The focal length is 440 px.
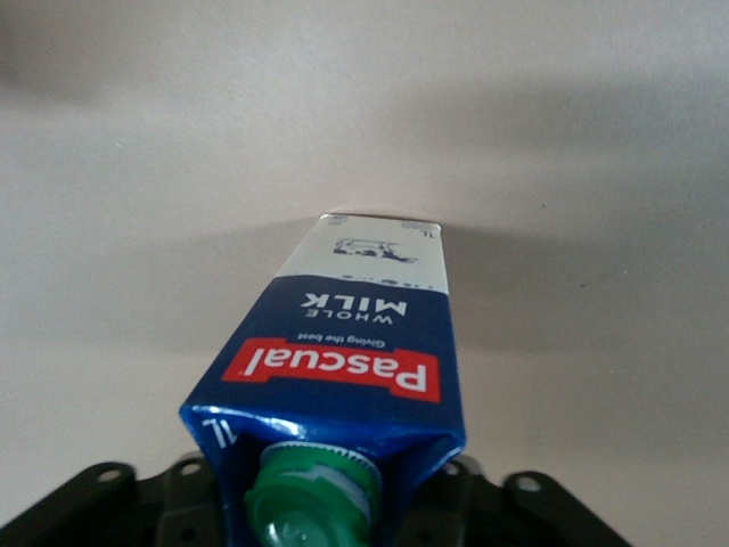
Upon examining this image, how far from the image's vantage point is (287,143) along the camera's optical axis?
266 millimetres

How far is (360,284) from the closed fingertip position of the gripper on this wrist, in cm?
6.1

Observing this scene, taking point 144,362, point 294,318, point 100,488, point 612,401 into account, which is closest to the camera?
point 100,488

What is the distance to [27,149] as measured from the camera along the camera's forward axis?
28.4cm

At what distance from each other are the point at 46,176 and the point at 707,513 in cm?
53.9

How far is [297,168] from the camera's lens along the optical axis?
271mm

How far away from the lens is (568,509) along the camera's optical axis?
98 mm

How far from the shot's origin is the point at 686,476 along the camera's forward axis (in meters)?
0.33

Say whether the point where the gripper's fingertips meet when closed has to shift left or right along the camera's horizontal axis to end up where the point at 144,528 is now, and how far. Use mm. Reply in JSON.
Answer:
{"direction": "left", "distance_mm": 43}

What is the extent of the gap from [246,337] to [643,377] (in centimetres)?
28.5

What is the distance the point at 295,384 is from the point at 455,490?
4.7cm

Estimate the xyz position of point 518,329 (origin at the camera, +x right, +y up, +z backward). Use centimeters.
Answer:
(10.2, -3.5, -29.7)

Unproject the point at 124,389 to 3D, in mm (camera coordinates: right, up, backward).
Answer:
(-195, -89, -351)

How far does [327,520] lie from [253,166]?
22.4 centimetres

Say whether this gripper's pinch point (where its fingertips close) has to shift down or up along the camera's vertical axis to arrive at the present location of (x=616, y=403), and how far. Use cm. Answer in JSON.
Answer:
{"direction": "down", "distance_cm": 2.7}

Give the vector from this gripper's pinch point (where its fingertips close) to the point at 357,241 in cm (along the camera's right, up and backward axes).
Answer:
(0.5, 8.2, -6.4)

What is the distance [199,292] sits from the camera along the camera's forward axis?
1.020ft

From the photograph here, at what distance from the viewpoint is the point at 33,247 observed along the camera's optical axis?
31.0 centimetres

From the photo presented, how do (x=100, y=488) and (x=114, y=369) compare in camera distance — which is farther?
(x=114, y=369)

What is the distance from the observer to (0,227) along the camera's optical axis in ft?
1.01

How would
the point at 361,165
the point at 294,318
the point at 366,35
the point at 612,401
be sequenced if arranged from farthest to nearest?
the point at 612,401 → the point at 361,165 → the point at 366,35 → the point at 294,318

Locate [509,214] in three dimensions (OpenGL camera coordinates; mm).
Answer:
(86, 39, -269)

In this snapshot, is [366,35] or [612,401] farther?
[612,401]

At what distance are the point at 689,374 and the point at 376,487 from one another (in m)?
0.29

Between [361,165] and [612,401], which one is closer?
[361,165]

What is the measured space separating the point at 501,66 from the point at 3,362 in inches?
16.74

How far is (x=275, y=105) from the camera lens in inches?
10.18
